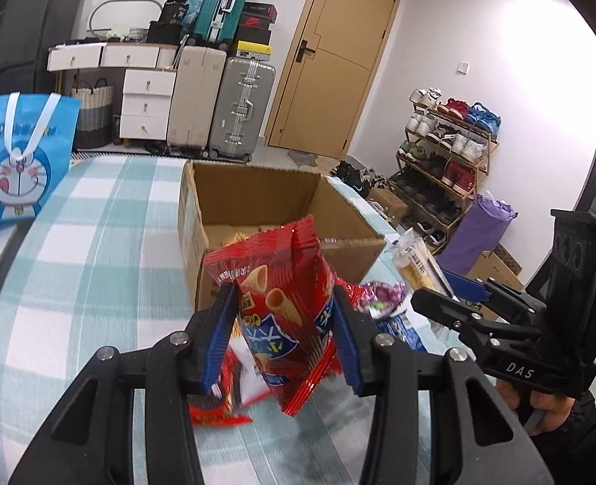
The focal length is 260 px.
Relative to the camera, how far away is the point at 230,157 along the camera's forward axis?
2039 millimetres

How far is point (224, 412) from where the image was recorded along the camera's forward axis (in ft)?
0.614

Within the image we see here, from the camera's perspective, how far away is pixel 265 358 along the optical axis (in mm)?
117

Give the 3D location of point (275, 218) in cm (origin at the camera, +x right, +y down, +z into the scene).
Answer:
(-4.2, -4.5, 47.1)

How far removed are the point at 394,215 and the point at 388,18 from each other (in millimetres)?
2332

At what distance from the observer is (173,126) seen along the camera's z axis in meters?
1.720

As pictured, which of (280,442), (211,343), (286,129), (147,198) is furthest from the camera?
(286,129)

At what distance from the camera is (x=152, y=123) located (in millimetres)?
1653

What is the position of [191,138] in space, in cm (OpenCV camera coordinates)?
(-86.9, -84.5, 184.3)

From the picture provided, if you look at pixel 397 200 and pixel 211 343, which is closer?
pixel 211 343

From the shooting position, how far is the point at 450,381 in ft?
0.193

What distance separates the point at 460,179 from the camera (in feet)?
5.290

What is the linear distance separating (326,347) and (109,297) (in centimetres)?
29.4

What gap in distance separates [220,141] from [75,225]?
1805 millimetres

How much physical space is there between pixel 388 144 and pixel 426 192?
2.692 feet

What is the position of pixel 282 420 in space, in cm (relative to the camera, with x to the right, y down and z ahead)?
(-1.4, 19.2, 22.7)

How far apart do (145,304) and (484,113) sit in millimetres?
2216

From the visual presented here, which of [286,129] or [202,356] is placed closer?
[202,356]

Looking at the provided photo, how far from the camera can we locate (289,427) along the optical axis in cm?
22.3

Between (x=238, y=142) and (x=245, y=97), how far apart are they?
1.255 feet

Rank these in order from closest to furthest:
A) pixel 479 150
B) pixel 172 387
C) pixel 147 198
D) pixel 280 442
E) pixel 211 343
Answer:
pixel 172 387, pixel 211 343, pixel 280 442, pixel 147 198, pixel 479 150

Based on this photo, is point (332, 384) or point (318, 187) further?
point (318, 187)

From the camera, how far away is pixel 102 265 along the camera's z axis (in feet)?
0.950
